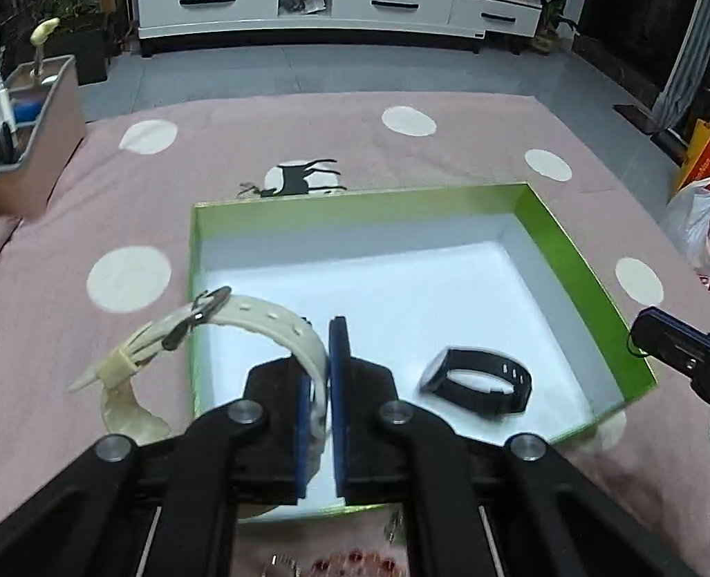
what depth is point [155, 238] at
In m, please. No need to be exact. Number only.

0.3

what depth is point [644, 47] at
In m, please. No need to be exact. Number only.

2.1

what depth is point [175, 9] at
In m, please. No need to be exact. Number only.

1.3

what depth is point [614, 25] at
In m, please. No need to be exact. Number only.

2.2

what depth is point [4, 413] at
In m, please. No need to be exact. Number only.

0.2

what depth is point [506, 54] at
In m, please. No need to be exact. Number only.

2.0

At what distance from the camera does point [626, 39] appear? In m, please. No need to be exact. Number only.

2.2

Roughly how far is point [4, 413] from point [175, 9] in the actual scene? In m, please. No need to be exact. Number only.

1.7

